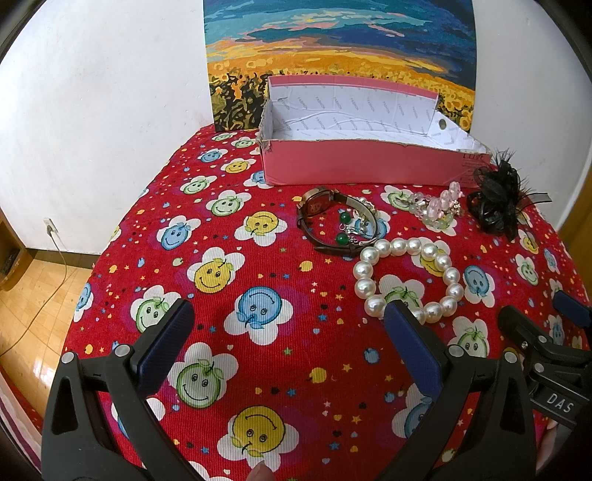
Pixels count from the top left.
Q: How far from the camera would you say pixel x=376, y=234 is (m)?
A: 0.184
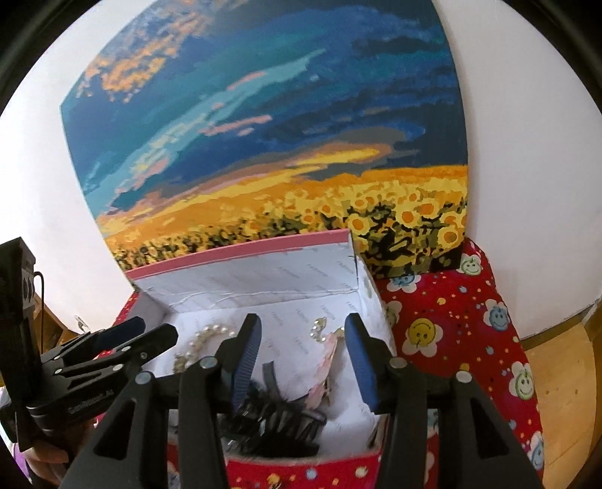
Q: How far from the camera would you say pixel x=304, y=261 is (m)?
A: 0.205
